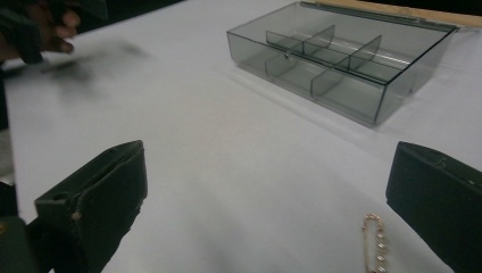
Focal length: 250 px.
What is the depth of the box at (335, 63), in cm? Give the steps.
Physical size ≈ 20.6 cm
Edges: (230, 48), (430, 77)
Apparent size = sqrt((430 - 230)^2 + (77 - 48)^2) = 202 px
Depth = focal length * physical size / apparent size = 250 * 20.6 / 202 = 25.5 cm
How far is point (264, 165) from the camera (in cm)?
19.2
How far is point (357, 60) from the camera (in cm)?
25.7
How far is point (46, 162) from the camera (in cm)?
22.4
